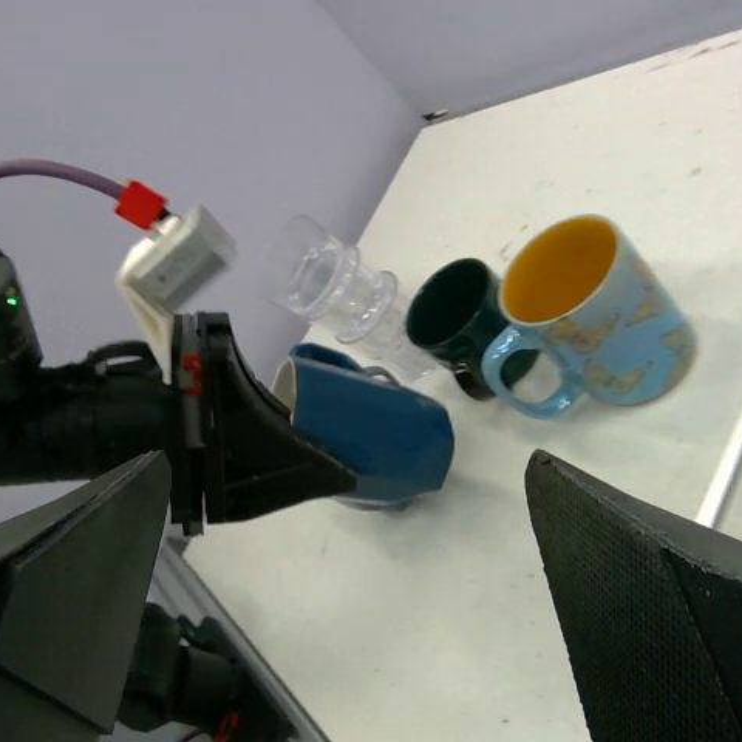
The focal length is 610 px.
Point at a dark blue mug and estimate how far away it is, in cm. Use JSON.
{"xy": [373, 424], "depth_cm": 35.2}
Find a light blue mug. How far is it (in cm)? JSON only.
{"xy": [606, 320], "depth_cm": 36.2}
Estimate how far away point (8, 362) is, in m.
0.247
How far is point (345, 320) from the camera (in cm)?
55.3
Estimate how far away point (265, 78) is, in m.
0.809
